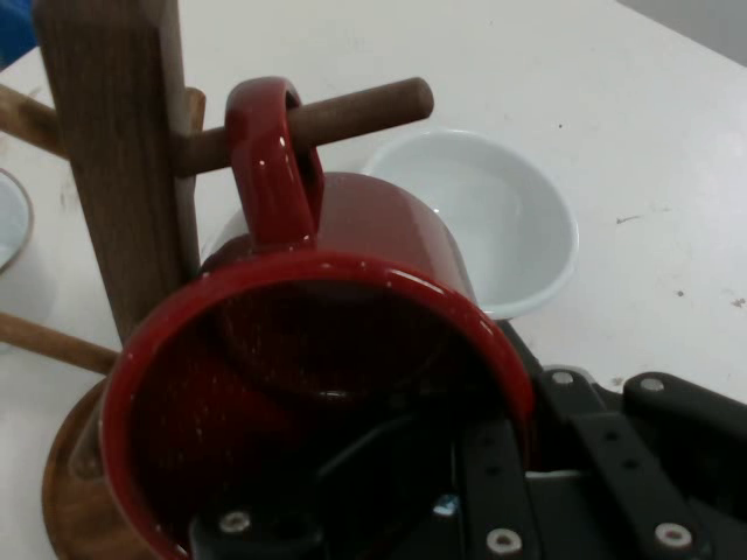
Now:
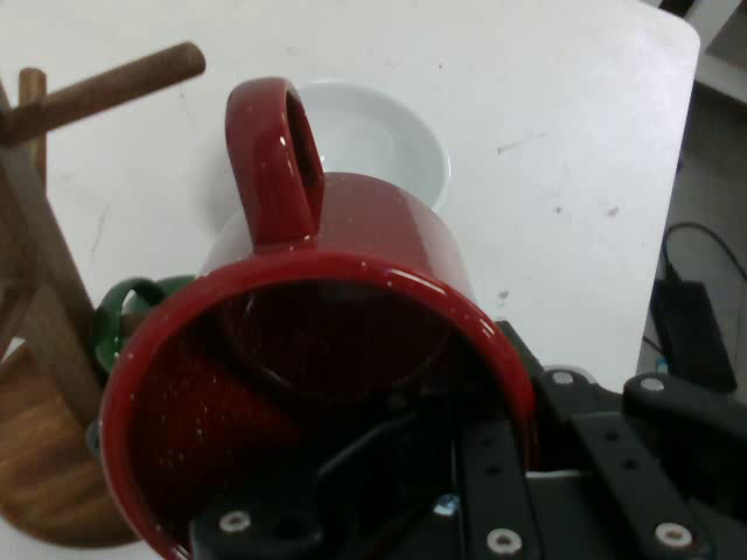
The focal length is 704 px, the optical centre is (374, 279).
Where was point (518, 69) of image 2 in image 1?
[643, 139]
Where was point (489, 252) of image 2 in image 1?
[603, 332]
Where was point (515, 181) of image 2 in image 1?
[634, 257]
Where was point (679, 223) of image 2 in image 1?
out of view
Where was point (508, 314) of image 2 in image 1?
hidden
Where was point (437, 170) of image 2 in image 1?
[562, 238]
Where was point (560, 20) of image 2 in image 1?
[689, 93]
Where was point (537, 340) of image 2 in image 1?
hidden
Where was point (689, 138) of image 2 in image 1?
out of view
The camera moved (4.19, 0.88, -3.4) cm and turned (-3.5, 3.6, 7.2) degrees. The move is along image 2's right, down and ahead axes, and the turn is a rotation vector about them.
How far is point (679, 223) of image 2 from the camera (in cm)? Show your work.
Same point in image 1: out of view, so can't triangulate
Depth by eye: about 171.9 cm
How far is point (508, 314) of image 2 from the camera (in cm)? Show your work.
Same point in image 1: hidden, so can't triangulate
Depth by eye: about 51.8 cm
